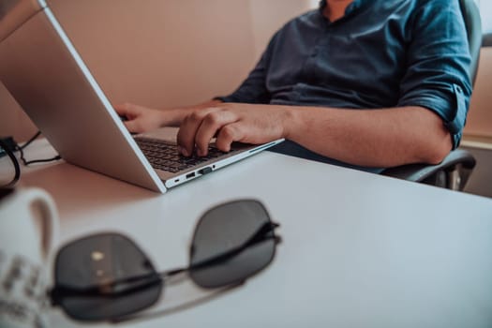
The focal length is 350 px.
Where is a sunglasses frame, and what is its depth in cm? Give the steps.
Location: (164, 275)
Endpoints: (52, 303), (280, 237)
Span in the image = √((280 - 52)² + (303 - 237)²) = 237 px
Actual span ≈ 14.0 cm
Depth = focal length · actual span / span in the image = 350 · 14.0 / 237 = 20.7 cm
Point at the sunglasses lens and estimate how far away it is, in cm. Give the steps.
Location: (102, 277)
Endpoints: (55, 275), (161, 282)
Span in the image = √((161 - 55)² + (282 - 275)²) = 106 px
Actual span ≈ 6.0 cm
Depth = focal length · actual span / span in the image = 350 · 6.0 / 106 = 19.8 cm
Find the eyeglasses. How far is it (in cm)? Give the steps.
Location: (135, 276)
Endpoints: (51, 293), (277, 226)
Span in the image = √((277 - 51)² + (293 - 226)²) = 236 px
Actual span ≈ 13.9 cm
Depth = focal length · actual span / span in the image = 350 · 13.9 / 236 = 20.6 cm
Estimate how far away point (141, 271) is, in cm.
20.5
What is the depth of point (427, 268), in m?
0.23
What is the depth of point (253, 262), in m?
0.23
